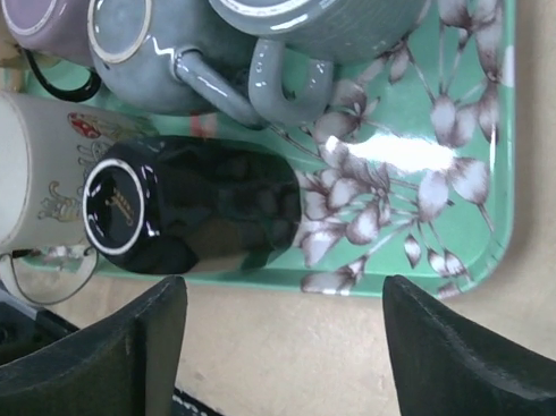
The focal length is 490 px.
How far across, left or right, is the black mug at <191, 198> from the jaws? 4.7 cm to the left
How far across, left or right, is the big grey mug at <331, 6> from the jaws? 2.0 cm to the right
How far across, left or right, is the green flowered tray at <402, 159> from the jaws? 6.5 cm to the right
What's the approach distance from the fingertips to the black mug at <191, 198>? 8.3 cm
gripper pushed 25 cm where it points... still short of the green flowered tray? no
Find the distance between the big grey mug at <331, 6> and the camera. 21.1 cm
